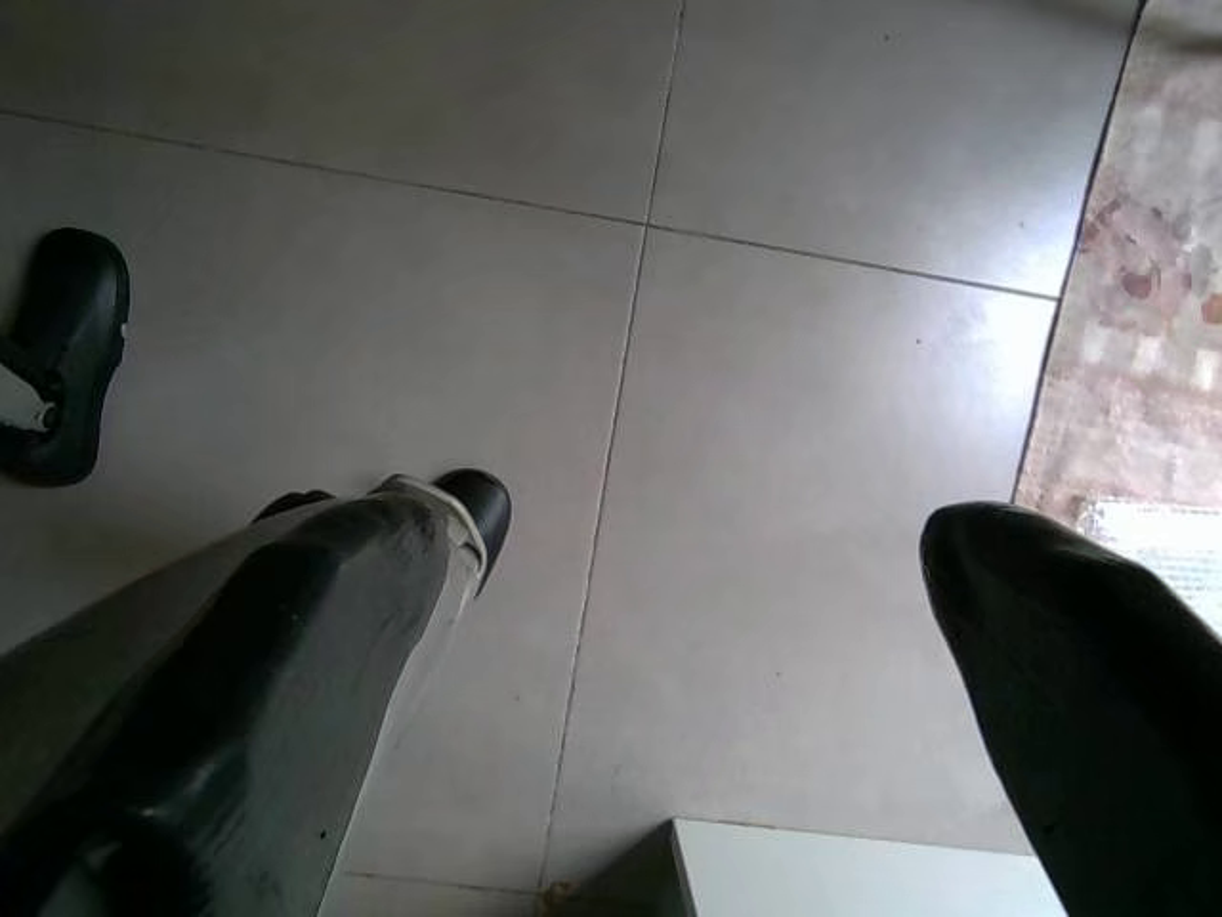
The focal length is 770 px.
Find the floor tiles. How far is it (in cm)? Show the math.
Position in the image: (764, 383)
Edges: (789, 824), (868, 272)
Size in the image = √((868 − 789)² + (824 − 272)²) = 558 px
Actual size ≈ 49.9 cm
Depth = focal length × actual size / size in the image = 770 × 49.9 / 558 = 68.9 cm
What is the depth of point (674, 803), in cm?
70.2
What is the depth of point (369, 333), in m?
0.630
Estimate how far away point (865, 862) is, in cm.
68.3
